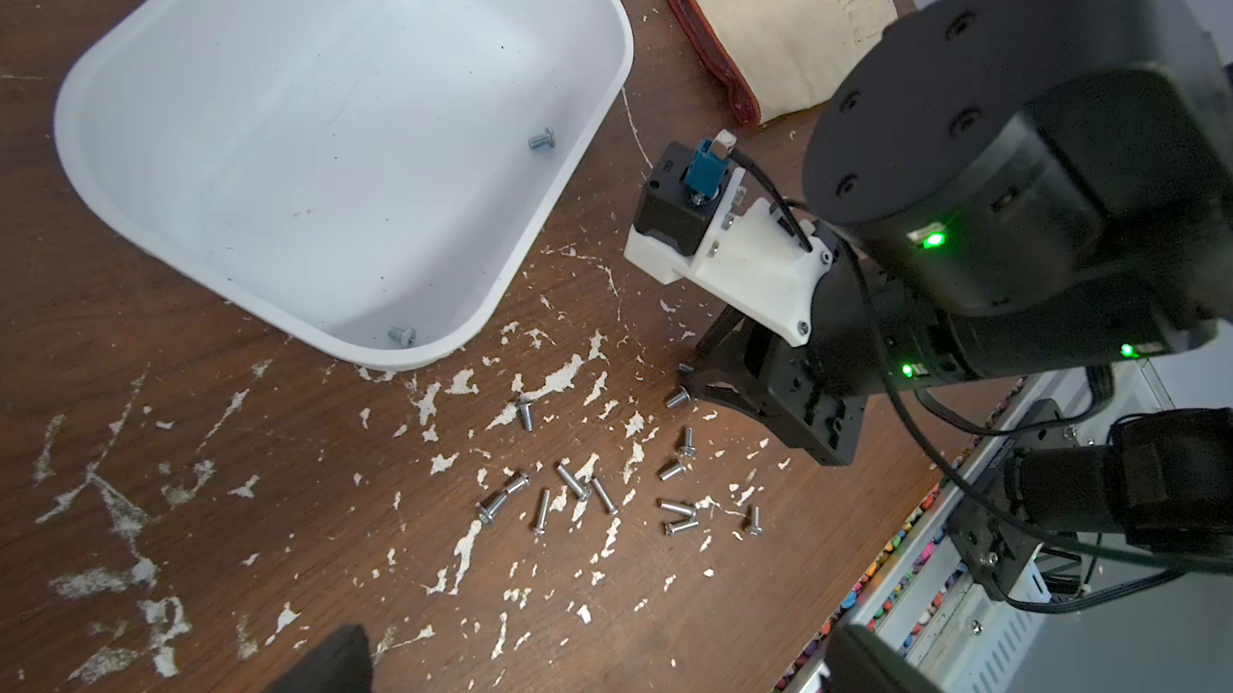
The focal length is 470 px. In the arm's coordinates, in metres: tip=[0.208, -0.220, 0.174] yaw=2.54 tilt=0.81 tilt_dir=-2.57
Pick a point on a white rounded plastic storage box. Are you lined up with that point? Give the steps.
White rounded plastic storage box: at (298, 121)
Where the gripper would land, going straight down: (474, 570)
Gap right in the image ≈ -0.103 m
Gap up in the image ≈ 0.211 m
Image right, in the arm's axes = (cos(yaw), sin(yaw)) = (cos(2.54), sin(2.54)) = (-0.824, 0.566)
Image up, in the arm's axes = (-sin(yaw), cos(yaw)) = (-0.566, -0.824)
Move = gap right × image right + gap up × image up = -0.103 × (-0.824, 0.566) + 0.211 × (-0.566, -0.824) = (-0.035, -0.232) m
New position = tip + move = (0.208, -0.220) + (-0.035, -0.232) = (0.173, -0.452) m
Distance to move = √((-0.035)² + (-0.232)²) = 0.235 m
Lined up (within 0.02 m)? 0.235 ≥ 0.02, so no
